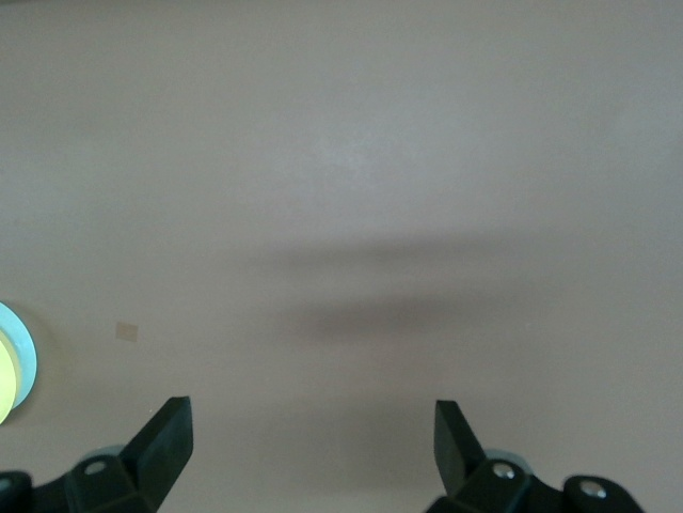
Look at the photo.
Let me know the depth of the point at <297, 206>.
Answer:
Around 0.518 m.
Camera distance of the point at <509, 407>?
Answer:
Around 0.539 m.
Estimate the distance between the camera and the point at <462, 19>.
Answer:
Around 0.476 m.
